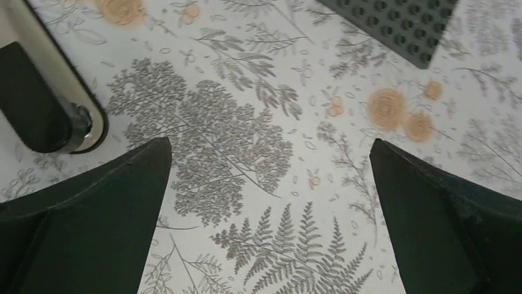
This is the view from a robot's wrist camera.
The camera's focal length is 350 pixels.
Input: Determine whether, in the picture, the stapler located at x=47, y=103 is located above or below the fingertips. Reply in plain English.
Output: The stapler located at x=47, y=103 appears above the fingertips in the picture.
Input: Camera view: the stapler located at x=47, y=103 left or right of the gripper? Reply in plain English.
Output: To center on the stapler located at x=47, y=103, the arm must translate left.
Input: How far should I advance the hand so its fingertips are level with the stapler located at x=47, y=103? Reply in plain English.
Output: Ignoring sideways offset, the stapler located at x=47, y=103 is ahead of the fingertips along the gripper's axis by 4.0 centimeters.
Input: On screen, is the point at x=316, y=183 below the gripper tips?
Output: Yes.
